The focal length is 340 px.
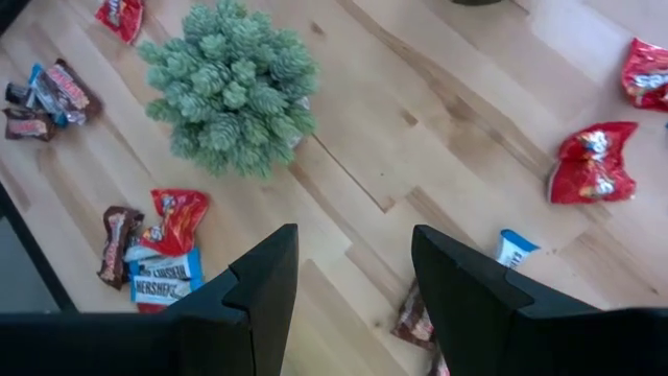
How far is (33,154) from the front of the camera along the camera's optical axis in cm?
46.1

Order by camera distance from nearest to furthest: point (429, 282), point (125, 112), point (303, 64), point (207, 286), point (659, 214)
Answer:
point (207, 286) < point (429, 282) < point (303, 64) < point (659, 214) < point (125, 112)

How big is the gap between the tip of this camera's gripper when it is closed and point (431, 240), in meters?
0.024

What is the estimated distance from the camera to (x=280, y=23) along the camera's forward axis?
1.265 ft

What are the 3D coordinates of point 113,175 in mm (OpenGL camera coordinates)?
(-276, 12, -425)

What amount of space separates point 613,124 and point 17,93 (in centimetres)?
69.2

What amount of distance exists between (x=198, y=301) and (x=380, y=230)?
0.948 ft

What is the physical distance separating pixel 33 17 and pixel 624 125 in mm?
727

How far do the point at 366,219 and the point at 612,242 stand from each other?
214 millimetres

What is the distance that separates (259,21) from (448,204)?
233 millimetres

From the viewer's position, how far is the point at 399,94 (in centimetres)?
34.6

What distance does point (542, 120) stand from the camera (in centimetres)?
31.1

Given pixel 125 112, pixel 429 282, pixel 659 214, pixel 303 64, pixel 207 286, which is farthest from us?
pixel 125 112

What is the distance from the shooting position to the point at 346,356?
1.105 feet

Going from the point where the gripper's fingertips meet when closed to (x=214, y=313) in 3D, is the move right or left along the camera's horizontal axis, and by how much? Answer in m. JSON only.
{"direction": "left", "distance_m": 0.030}

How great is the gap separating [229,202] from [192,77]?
175mm

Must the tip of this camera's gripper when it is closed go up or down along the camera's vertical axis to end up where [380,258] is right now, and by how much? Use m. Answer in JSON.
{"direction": "down", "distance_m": 0.054}

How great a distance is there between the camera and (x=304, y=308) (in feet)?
1.153

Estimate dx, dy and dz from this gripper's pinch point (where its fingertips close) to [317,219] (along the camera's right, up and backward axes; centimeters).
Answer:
(-2.6, -1.7, -24.6)

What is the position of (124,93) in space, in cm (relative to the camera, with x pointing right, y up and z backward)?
(-26.6, 11.8, -43.2)

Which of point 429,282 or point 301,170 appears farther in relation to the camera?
point 301,170

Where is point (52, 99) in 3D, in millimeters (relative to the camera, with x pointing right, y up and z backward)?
(-365, 111, -438)

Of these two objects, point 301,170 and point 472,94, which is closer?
point 472,94

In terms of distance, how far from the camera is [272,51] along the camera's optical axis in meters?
0.268

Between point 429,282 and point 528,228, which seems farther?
point 528,228

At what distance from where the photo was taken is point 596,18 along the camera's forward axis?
0.306 metres

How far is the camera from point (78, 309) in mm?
420
